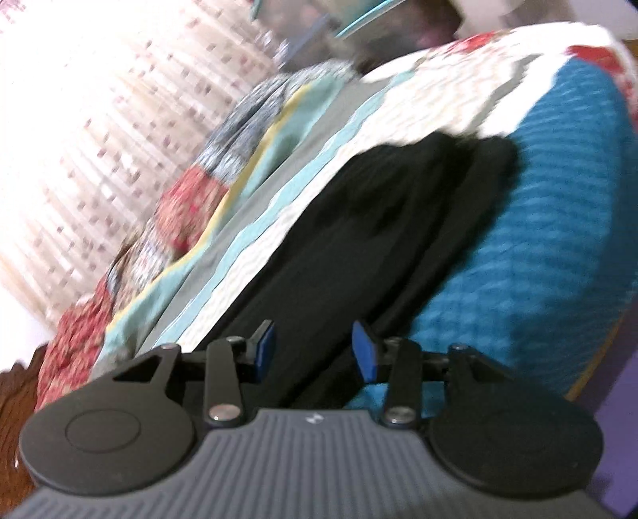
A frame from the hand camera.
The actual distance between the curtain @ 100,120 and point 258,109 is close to 924 mm.
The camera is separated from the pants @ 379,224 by 234 mm.
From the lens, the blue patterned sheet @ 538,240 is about 138 mm away.
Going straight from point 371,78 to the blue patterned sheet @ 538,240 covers 672 mm.
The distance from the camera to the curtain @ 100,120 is 1056 mm.
